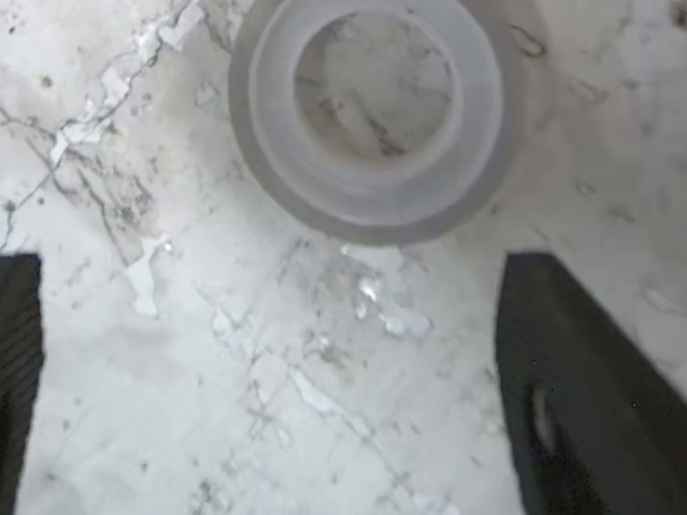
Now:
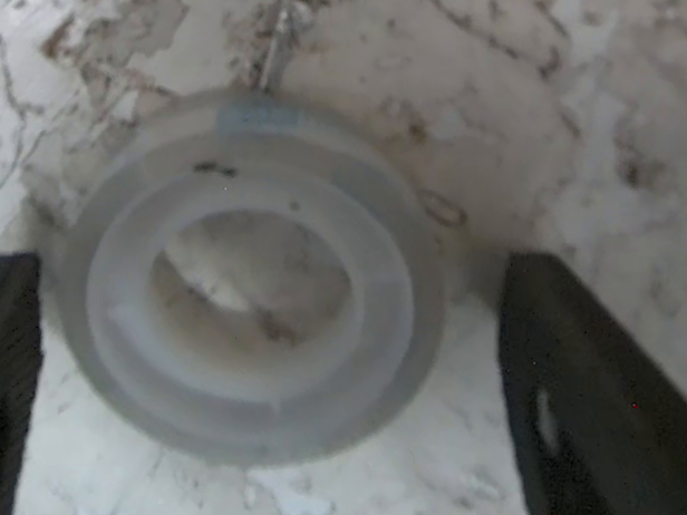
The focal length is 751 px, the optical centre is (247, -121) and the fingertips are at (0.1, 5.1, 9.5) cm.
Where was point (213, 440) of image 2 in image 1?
[338, 218]
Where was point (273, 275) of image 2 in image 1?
[388, 97]
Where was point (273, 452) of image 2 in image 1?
[386, 232]
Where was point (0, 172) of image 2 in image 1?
out of view
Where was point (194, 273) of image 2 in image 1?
[326, 89]
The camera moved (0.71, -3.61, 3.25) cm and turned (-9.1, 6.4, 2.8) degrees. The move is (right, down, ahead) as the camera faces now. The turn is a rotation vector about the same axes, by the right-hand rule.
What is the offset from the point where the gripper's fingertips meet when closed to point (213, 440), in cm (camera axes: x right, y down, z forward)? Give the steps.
Match in image 1: (338, 218)
Lens distortion: small
Corrected for the turn = (338, 218) rotated by (9.1, -6.4, -2.8) degrees = (263, 78)
Shift in y = 78 - 440 = -362 px
Pixels from centre = 78 - (-121) = 199 px
Depth = (focal length * move down - pixels from centre * move ahead) / shift = (751 * (-3.61) - 199 * 3.25) / (-362) = (-2711.11 - 646.75) / (-362) = -3357.86 / (-362) = 9.3 cm
Right of the camera ≈ -0.4 cm
Down from the camera ≈ 6.5 cm
Offset = (right, down, depth) - fingertips = (-0.4, 6.5, 9.3) - (0.1, 5.1, 9.5) = (-0.5, 1.4, -0.2) cm
Would closing now pinch that exact spot? maybe
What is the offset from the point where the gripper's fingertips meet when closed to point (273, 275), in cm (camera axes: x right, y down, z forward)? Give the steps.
Match in image 1: (388, 97)
Lens distortion: small
Corrected for the turn = (388, 97) rotated by (9.1, -6.4, -2.8) degrees = (307, -35)
Shift in y = -35 - 275 = -310 px
Pixels from centre = -35 - (-121) = 86 px
Depth = (focal length * move down - pixels from centre * move ahead) / shift = (751 * (-3.61) - 86 * 3.25) / (-310) = (-2711.11 - 279.5) / (-310) = -2990.61 / (-310) = 9.6 cm
Right of the camera ≈ 0.3 cm
Down from the camera ≈ 4.8 cm
Offset = (right, down, depth) - fingertips = (0.3, 4.8, 9.6) - (0.1, 5.1, 9.5) = (0.2, -0.3, 0.1) cm
Would closing now pinch that exact spot? yes
